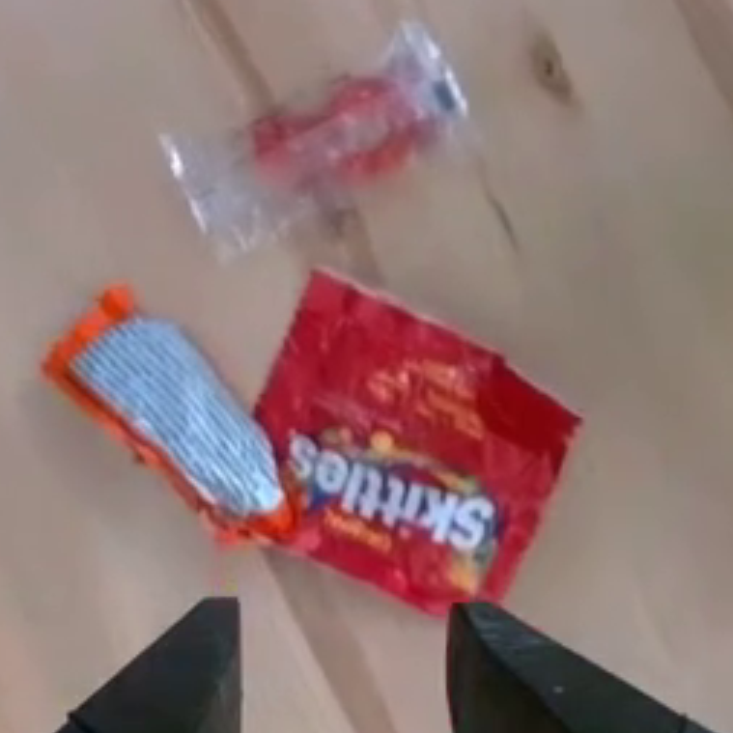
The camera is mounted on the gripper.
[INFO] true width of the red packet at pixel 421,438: 8 cm
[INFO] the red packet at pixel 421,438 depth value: 25 cm
